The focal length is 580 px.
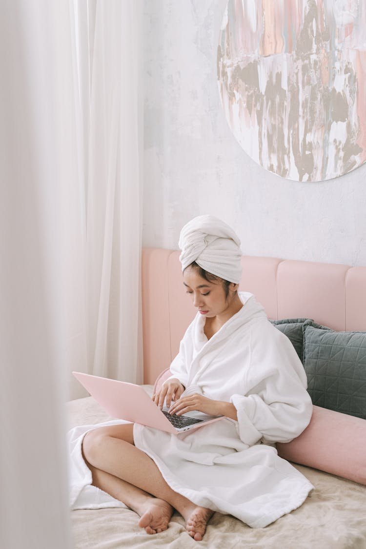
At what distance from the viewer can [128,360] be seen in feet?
9.18

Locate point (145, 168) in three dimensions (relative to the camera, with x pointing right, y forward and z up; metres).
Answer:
(-0.19, 2.91, 0.53)

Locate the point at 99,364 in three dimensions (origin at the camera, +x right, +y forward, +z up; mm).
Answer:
(-388, 2717, -421)

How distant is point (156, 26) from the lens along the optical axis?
2768 mm

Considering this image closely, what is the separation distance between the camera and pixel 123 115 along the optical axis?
271 centimetres

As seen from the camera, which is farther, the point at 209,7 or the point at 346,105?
the point at 209,7

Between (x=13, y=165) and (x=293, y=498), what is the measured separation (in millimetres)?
1193

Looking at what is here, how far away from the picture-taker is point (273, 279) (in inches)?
86.1

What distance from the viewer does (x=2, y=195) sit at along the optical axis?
54cm

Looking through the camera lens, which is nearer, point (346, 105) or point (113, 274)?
point (346, 105)

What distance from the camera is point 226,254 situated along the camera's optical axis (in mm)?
1792

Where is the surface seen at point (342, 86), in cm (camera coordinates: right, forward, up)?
(55, 200, 65)

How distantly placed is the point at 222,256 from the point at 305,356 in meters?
0.46

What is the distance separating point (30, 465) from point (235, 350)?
4.15 feet

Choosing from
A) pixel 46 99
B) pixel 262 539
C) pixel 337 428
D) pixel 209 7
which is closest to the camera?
pixel 46 99

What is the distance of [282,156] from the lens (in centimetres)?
222

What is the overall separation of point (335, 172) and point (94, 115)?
1169 millimetres

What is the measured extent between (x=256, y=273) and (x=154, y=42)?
130cm

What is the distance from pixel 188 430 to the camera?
5.38ft

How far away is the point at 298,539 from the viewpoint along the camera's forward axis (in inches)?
50.5

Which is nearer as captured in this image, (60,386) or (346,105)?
(60,386)

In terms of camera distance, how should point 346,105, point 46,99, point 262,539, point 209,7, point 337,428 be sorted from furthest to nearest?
point 209,7 → point 346,105 → point 337,428 → point 262,539 → point 46,99

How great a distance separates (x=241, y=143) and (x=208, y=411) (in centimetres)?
121
